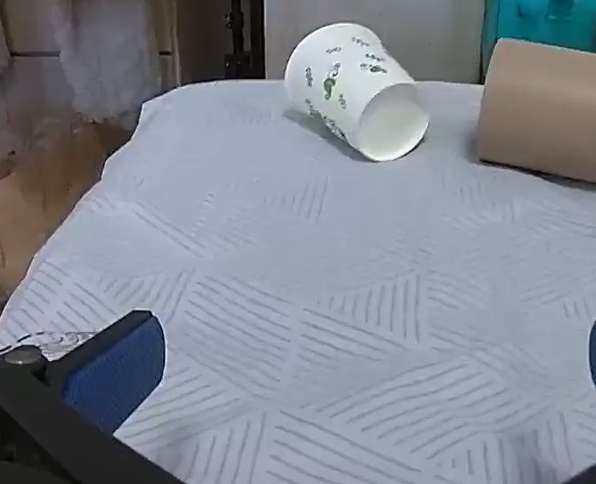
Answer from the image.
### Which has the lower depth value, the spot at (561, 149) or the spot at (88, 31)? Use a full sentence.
Between the spot at (561, 149) and the spot at (88, 31), the one that comes first in depth is the spot at (561, 149).

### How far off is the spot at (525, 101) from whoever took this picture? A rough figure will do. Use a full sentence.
The z-distance from the camera to the spot at (525, 101) is 35 cm.

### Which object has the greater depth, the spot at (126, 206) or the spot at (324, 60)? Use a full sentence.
In terms of distance to the camera, between the spot at (126, 206) and the spot at (324, 60) the larger belongs to the spot at (324, 60).

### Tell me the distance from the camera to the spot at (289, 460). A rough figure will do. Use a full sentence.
The z-distance from the camera to the spot at (289, 460) is 20 cm.

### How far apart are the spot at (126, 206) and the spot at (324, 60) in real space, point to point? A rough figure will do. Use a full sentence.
The segment joining the spot at (126, 206) and the spot at (324, 60) has a length of 15 cm.

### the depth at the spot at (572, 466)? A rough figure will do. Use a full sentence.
Judging by eye, the spot at (572, 466) is 19 cm from the camera.

